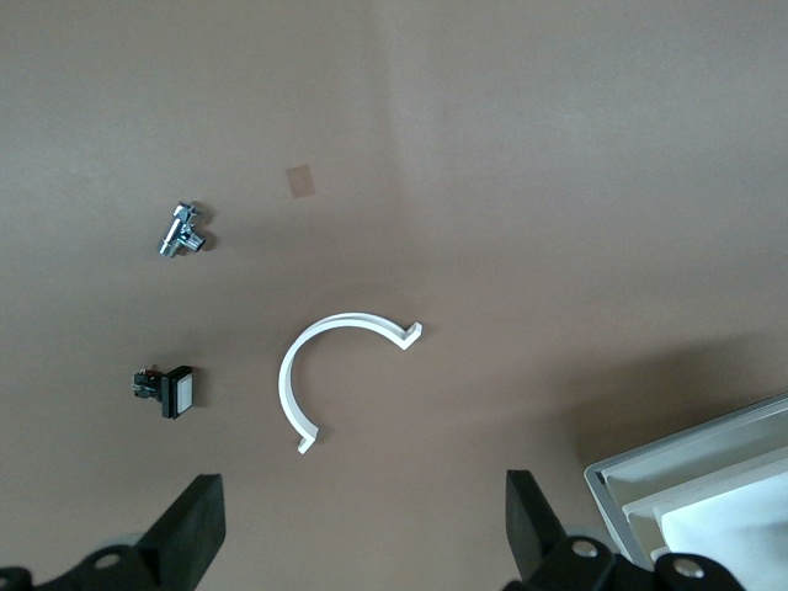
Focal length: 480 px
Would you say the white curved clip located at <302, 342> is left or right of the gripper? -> left
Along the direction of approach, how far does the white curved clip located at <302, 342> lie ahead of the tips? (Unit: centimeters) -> 34.2 centimetres
